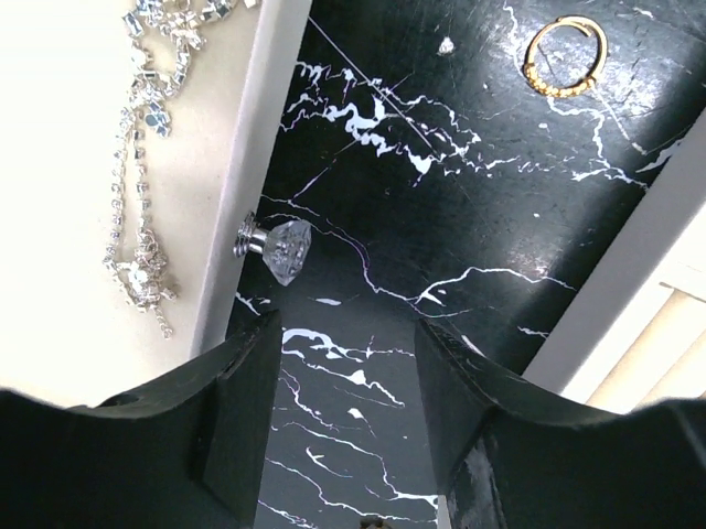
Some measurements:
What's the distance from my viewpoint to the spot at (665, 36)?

Around 12.3 cm.

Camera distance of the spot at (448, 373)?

Estimated at 10.0 cm.

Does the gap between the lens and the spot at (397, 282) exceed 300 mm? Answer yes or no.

no

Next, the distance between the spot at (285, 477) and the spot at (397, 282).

Close to 13.3 cm.

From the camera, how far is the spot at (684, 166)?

That's 12.3 cm.

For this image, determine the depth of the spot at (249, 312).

Roughly 18.8 cm from the viewpoint.

